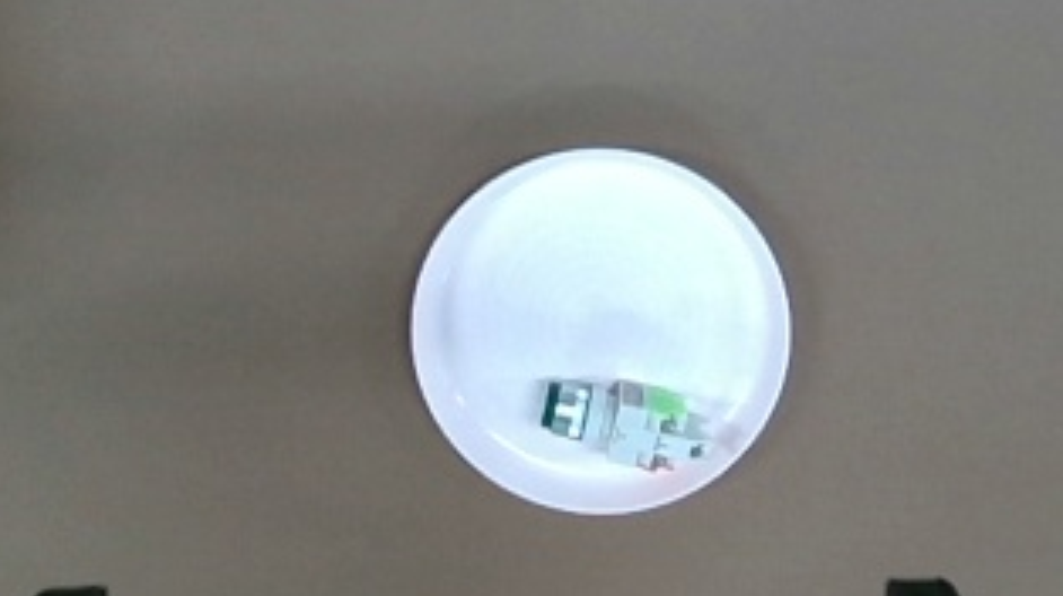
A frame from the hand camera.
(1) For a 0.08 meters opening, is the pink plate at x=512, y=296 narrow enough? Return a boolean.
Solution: false
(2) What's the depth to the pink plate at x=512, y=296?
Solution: 64.9 centimeters
